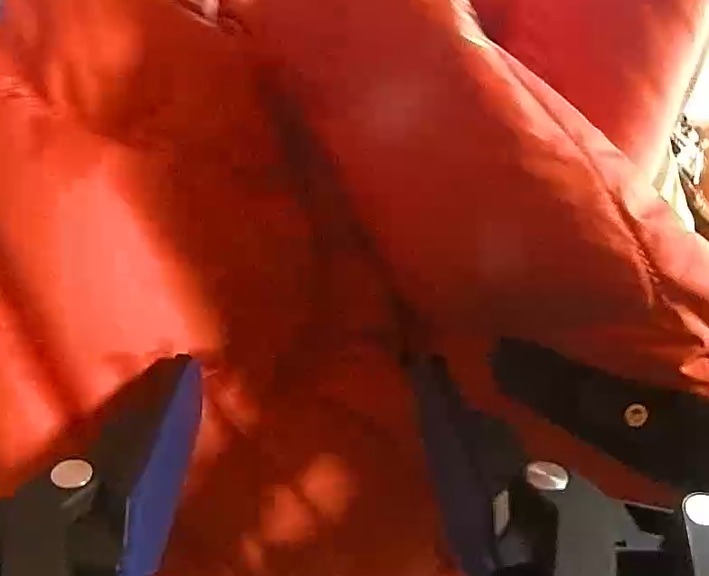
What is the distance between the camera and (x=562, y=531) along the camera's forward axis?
0.07 metres

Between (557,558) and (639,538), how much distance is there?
1.9cm

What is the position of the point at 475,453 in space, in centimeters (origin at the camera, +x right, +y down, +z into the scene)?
(2.1, 2.8, 9.1)

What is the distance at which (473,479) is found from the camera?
0.284 feet

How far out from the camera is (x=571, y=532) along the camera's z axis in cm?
6.9

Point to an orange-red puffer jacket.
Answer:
(267, 170)

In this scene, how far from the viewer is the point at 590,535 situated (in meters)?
0.07

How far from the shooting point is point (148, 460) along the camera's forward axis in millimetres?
83

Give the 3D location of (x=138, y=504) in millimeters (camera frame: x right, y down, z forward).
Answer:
(-31, 33, 75)

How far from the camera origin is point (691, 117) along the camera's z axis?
6.999ft

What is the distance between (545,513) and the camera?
0.248ft

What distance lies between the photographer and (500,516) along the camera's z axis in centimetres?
7.8
